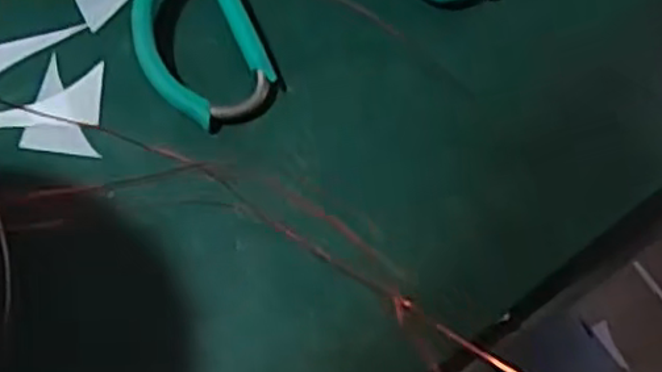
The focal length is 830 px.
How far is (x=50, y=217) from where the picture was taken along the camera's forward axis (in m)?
0.303

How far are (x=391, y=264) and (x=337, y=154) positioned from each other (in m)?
0.050

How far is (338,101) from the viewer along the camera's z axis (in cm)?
33.8

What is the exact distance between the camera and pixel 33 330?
28.3cm

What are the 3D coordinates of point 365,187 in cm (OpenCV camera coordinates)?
(1.3, 0.0, 31.9)

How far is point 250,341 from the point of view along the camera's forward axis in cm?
29.2

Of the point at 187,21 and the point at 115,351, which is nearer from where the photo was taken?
the point at 115,351

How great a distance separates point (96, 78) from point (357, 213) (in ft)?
0.407

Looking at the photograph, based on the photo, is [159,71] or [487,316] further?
[159,71]

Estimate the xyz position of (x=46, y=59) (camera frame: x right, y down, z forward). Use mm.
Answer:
(-120, -53, 344)

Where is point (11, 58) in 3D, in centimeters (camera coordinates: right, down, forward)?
(-13.5, -5.4, 34.2)

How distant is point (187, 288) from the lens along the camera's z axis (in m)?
0.300

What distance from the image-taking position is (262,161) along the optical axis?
0.322 m

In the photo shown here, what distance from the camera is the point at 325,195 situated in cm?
31.7

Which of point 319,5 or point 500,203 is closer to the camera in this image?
point 500,203

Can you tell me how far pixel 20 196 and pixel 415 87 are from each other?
160mm

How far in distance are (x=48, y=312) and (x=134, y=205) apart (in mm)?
51

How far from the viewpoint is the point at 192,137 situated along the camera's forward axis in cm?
32.5

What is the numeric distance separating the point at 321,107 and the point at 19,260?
131 mm

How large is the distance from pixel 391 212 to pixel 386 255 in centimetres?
1.8

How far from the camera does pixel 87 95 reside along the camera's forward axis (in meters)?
0.337

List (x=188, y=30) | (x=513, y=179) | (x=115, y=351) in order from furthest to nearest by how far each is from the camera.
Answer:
(x=188, y=30) > (x=513, y=179) > (x=115, y=351)

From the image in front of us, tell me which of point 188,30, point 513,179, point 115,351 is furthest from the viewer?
point 188,30
